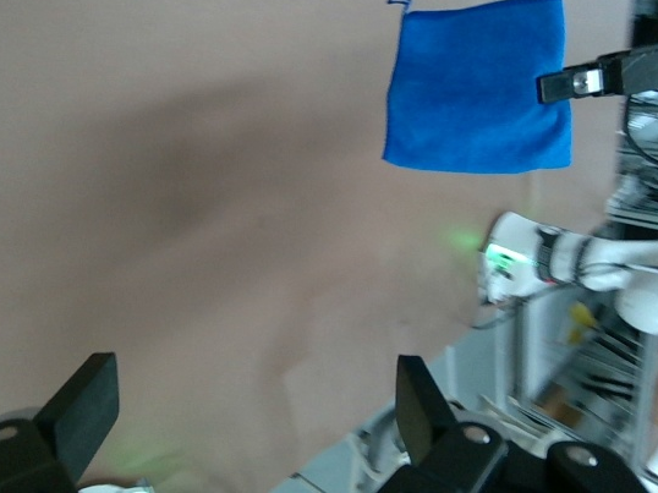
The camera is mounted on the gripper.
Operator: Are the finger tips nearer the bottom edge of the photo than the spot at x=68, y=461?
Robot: no
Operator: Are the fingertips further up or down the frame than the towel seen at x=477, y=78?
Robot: down
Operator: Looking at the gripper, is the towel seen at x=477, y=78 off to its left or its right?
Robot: right
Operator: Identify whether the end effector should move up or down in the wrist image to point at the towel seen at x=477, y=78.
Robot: up
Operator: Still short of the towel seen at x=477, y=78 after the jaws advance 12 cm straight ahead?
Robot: yes
